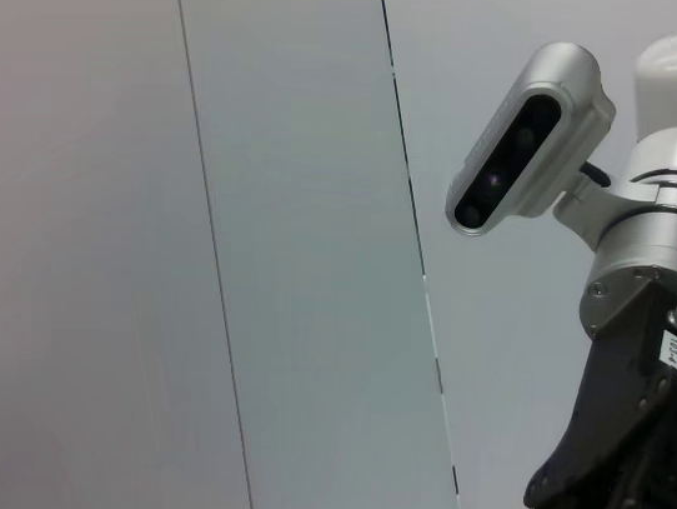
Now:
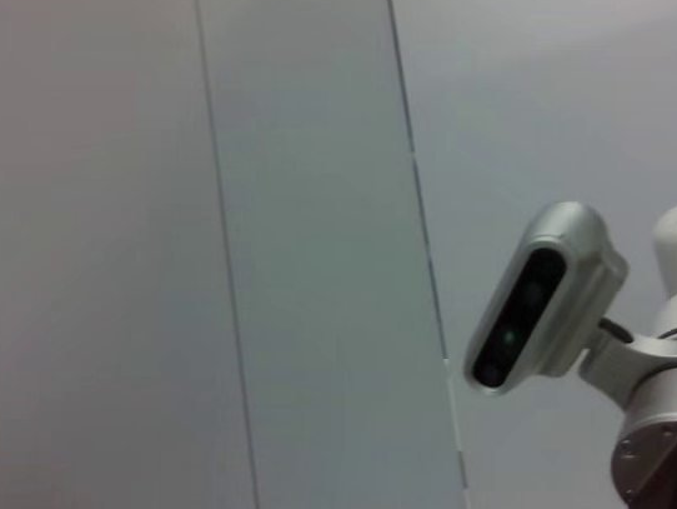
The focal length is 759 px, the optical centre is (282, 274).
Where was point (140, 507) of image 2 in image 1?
[129, 400]
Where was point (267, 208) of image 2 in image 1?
[245, 108]
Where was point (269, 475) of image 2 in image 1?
[253, 372]
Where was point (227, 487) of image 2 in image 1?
[214, 382]
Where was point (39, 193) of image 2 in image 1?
[10, 88]
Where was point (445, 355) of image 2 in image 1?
[424, 259]
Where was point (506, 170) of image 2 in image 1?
[486, 69]
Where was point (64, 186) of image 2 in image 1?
[36, 82]
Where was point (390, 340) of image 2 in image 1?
[370, 244]
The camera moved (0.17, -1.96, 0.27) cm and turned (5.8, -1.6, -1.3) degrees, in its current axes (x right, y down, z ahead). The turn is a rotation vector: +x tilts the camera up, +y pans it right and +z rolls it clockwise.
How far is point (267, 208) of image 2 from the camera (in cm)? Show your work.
Match in image 1: (245, 108)
Lens distortion: small
Without the rotation = (245, 108) rotated by (-5.8, 1.6, 1.3) degrees = (270, 187)
Disparity in y = 187 − 208 = -21 px
Pixels from centre = 187 − 274 = -87 px
Depth = (focal length × move down − pixels from centre × move ahead) / disparity = (759 × (-1.96) − (-87) × 0.27) / (-21) = (-1487.64 − (-23.49)) / (-21) = -1464.15 / (-21) = 69.7 cm
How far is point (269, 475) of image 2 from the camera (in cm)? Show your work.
Match in image 1: (253, 372)
Lens distortion: small
Without the rotation = (253, 372) rotated by (-5.8, 1.6, 1.3) degrees = (271, 451)
Disparity in y = 451 − 475 = -24 px
Pixels from centre = 451 − 274 = 177 px
Depth = (focal length × move down − pixels from centre × move ahead) / disparity = (759 × (-1.96) − 177 × 0.27) / (-24) = (-1487.64 − 47.79) / (-24) = -1535.43 / (-24) = 64.0 cm
